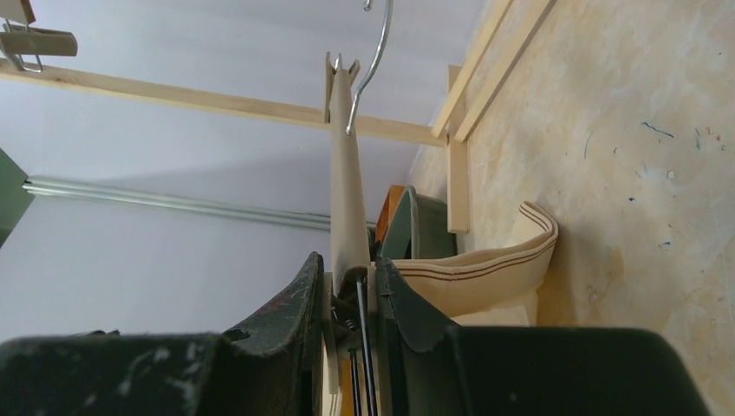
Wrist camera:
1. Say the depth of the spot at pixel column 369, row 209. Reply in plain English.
Along the camera's viewing axis, the spot at pixel column 369, row 209 is 97.6 centimetres out.
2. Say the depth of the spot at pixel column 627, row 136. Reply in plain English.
Along the camera's viewing axis, the spot at pixel column 627, row 136 is 21.8 centimetres out.
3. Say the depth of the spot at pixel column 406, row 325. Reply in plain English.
Along the camera's viewing axis, the spot at pixel column 406, row 325 is 7.8 centimetres out.
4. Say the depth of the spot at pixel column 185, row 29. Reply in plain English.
Along the camera's viewing axis, the spot at pixel column 185, row 29 is 58.7 centimetres out.
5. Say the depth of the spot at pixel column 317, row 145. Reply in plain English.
Along the camera's viewing axis, the spot at pixel column 317, row 145 is 79.3 centimetres out.
